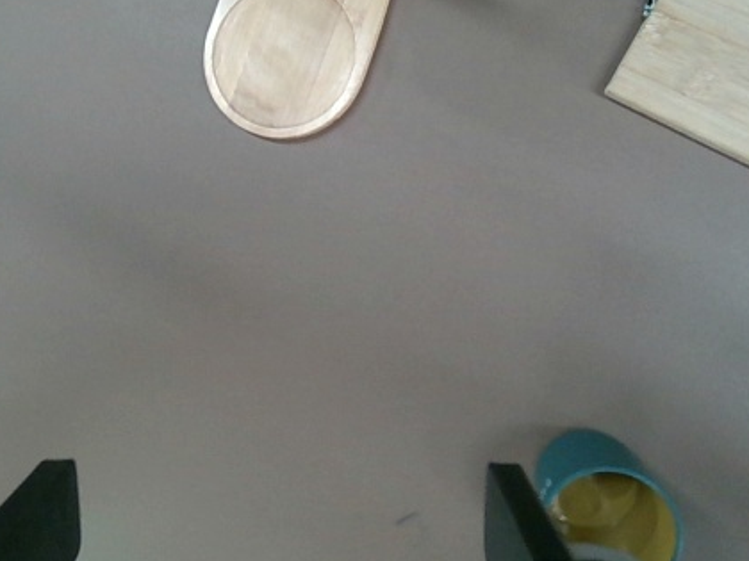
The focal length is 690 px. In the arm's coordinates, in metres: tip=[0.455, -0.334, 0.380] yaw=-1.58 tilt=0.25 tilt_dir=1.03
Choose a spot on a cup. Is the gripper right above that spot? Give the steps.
Cup: at (601, 499)
Where the gripper would land: (421, 337)
Offset right in the picture ≈ 0.128 m
Offset up in the picture ≈ -0.114 m
Picture right, in the arm's axes = (cos(yaw), sin(yaw)) = (cos(-1.58), sin(-1.58)) = (-0.009, -1.000)
Picture up, in the arm's axes = (-sin(yaw), cos(yaw)) = (1.000, -0.009)
Move = offset right × picture right + offset up × picture up = 0.128 × (-0.009, -1.000) + (-0.114) × (1.000, -0.009) = (-0.115, -0.127) m
New position = tip + move = (0.455, -0.334) + (-0.115, -0.127) = (0.340, -0.461) m
Length of the move = √((-0.115)² + (-0.127)²) = 0.171 m
Lined up (within 0.02 m)? 0.171 ≥ 0.02, so no
